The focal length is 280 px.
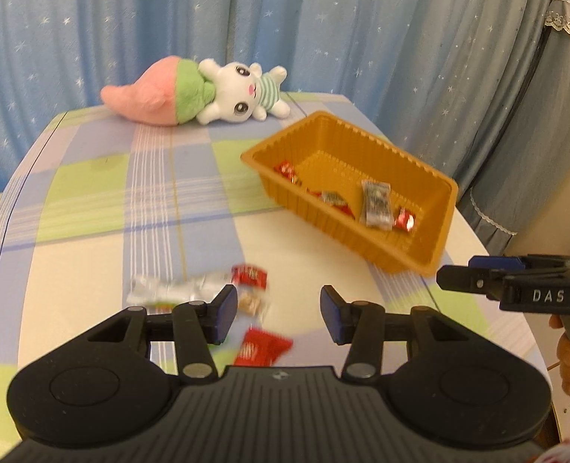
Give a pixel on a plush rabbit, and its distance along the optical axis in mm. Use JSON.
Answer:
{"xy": [234, 92], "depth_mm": 466}

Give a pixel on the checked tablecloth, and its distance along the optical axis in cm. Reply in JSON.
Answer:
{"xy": [100, 195], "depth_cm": 35.2}

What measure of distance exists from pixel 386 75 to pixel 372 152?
58.8 centimetres

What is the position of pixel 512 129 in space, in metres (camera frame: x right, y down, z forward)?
(1.022, -0.445, 0.877)

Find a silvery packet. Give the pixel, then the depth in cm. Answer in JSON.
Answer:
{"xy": [166, 288], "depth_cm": 26.0}

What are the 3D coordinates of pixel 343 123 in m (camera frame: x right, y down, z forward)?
(0.101, -0.182, 0.444)

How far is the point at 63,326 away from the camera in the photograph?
22.4 cm

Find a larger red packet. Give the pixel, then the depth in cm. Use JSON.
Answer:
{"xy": [262, 347], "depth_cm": 23.8}

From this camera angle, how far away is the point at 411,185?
42.3 centimetres

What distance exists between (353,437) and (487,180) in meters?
1.442

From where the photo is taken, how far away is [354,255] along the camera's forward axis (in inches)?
13.88

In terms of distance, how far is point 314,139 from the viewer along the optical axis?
0.463 meters

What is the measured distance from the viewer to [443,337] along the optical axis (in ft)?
0.254

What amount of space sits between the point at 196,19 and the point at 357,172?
489 millimetres

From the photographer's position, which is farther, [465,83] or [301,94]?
[465,83]

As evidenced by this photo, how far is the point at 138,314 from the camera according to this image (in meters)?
0.087

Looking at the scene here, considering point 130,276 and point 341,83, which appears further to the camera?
point 341,83

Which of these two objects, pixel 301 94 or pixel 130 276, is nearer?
pixel 130 276

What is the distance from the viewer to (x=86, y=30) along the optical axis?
1.343 ft

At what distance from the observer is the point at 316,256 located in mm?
343

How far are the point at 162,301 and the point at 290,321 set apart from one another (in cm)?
13.2
